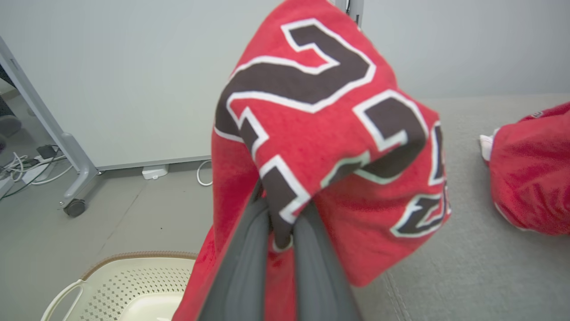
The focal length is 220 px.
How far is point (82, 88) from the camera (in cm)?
66.7
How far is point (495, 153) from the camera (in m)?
0.223
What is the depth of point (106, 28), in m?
0.577
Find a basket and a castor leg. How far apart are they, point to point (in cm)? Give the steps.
Basket: pixel (129, 286), depth ≈ 47.9 cm
Castor leg: pixel (73, 207), depth ≈ 73.5 cm
Difference across the image ≈ 40.7 cm
Depth difference = 73.5 − 47.9 = 25.6 cm
Distance = √(difference across the image² + depth difference²) = √(40.7² + 25.6²) = 48.1 cm
